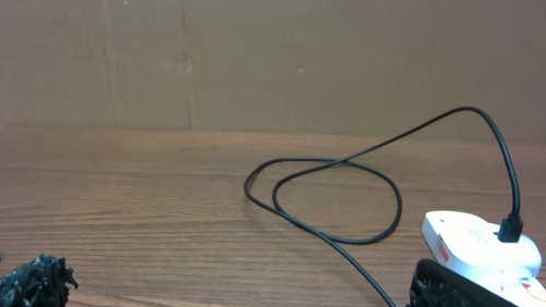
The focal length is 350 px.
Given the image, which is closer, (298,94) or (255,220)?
(255,220)

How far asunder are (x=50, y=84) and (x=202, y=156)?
336 millimetres

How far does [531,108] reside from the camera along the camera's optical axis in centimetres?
59.9

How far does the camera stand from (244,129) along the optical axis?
634 mm

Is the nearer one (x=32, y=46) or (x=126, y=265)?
(x=126, y=265)

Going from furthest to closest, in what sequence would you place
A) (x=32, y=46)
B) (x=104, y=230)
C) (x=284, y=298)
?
(x=32, y=46) → (x=104, y=230) → (x=284, y=298)

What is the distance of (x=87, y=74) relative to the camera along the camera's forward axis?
0.603 meters

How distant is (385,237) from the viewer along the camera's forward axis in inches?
15.35

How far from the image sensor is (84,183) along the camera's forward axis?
0.465m

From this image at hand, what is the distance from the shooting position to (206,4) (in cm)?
54.9

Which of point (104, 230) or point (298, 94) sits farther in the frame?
point (298, 94)

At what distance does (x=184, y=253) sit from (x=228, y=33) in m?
0.365

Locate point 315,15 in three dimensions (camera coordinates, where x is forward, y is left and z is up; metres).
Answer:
(0.551, -0.065, 0.214)

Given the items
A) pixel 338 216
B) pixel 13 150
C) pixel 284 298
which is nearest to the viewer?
pixel 284 298

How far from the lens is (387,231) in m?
0.396

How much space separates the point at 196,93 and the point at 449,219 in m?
0.428

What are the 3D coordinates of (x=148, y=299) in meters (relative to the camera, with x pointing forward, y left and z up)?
(0.304, 0.110, -0.129)

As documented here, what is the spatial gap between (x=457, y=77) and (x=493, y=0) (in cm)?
11.6

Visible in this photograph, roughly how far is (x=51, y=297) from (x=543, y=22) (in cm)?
68.0

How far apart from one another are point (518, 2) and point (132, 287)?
2.060 ft

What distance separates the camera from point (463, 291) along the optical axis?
0.260 ft

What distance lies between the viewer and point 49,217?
0.399 metres

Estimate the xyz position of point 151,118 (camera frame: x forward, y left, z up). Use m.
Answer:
(0.634, 0.225, 0.065)
